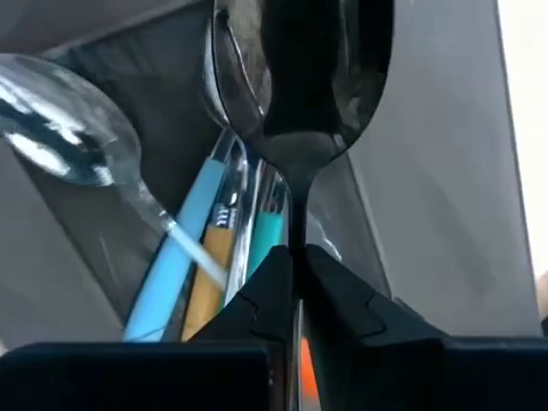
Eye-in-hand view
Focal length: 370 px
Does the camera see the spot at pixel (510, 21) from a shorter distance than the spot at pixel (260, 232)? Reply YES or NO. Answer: NO.
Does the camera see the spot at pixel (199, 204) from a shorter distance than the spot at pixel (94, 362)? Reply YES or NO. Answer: NO.
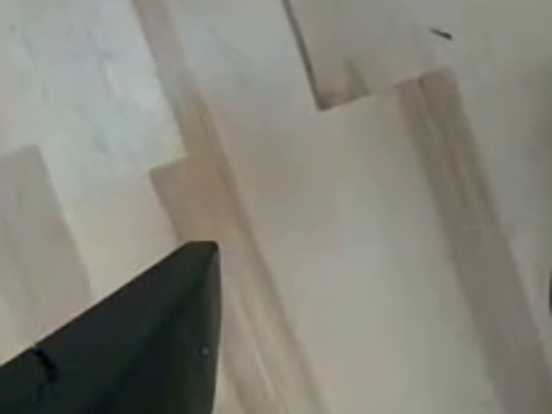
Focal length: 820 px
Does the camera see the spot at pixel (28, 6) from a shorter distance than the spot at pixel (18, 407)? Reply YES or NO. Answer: NO.
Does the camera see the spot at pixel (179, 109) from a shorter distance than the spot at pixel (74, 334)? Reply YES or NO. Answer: NO.
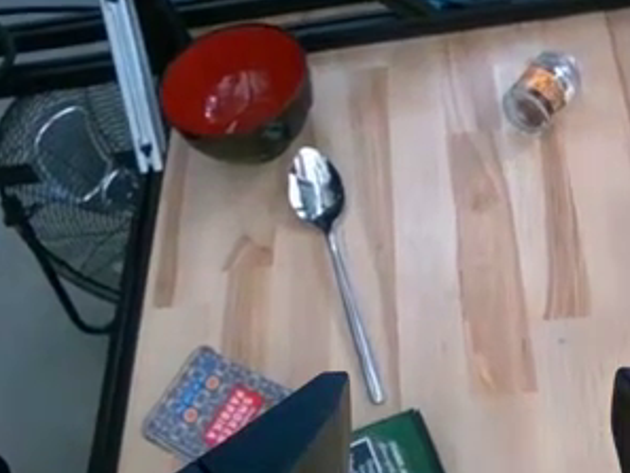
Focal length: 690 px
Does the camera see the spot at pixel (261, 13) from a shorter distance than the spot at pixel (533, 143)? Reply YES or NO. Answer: NO.
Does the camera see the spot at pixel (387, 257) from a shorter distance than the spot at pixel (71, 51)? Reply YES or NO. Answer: YES.
